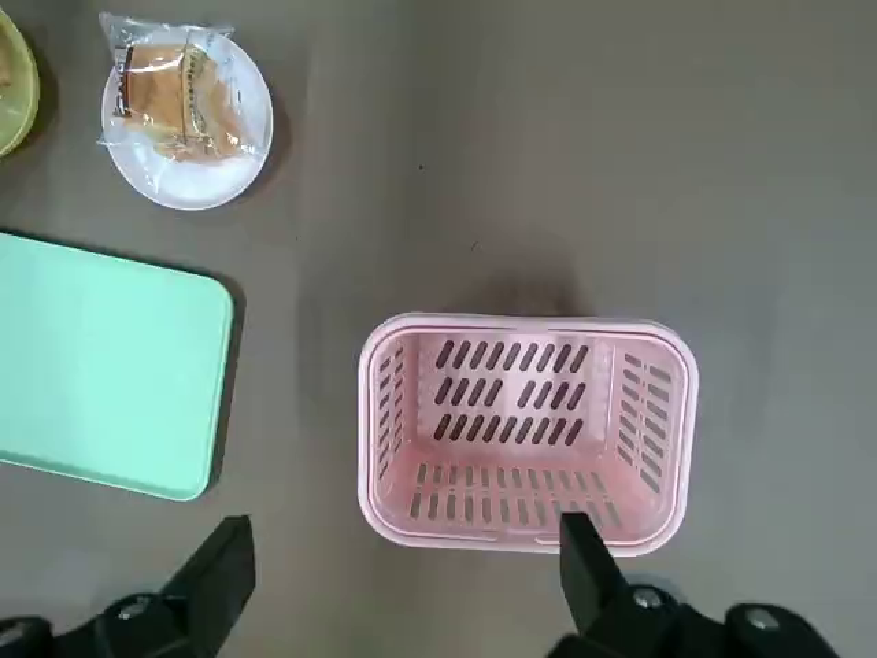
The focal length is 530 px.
Check whether the width of the small pink basket is under 5.7 inches. (Y/N)
N
How far away from the viewer does the white plate at [181, 185] sit? No need to be exact.
Somewhere near 22 inches.
Can you tell how far the yellow plate at [25, 106] is from the camera? No need to be exact.
Somewhere near 22 inches.
Tell me how far into the scene the small pink basket sits, measured from the camera. No need to be exact.
I'd estimate 23 inches.
